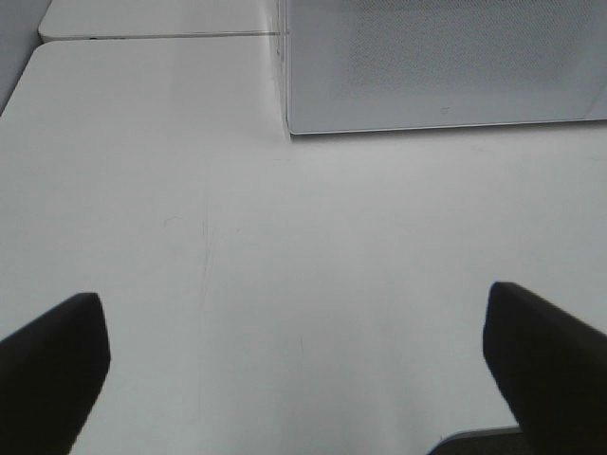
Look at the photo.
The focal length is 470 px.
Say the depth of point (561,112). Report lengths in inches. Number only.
21.1
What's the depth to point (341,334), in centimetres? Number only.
37.9
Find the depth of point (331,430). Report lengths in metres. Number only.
0.330
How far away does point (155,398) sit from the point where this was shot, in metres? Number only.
0.345
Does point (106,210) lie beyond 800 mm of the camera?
no
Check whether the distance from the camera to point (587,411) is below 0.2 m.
yes
